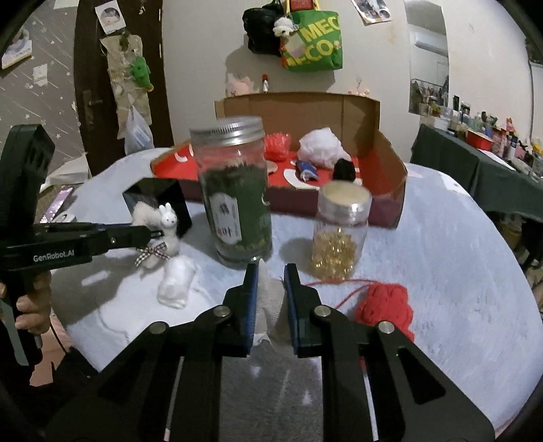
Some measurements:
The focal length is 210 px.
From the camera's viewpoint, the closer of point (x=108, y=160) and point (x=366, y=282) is point (x=366, y=282).
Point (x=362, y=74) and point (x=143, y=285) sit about 135.8 cm from each other.
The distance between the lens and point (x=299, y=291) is 9.2 cm.
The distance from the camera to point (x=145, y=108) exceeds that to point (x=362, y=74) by 21.1 cm.
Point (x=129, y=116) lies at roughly 99.0 cm from the camera.
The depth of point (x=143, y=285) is 16.9 cm.
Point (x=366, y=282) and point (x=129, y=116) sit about 144.2 cm from each other.
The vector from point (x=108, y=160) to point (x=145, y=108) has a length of 46.4 cm.
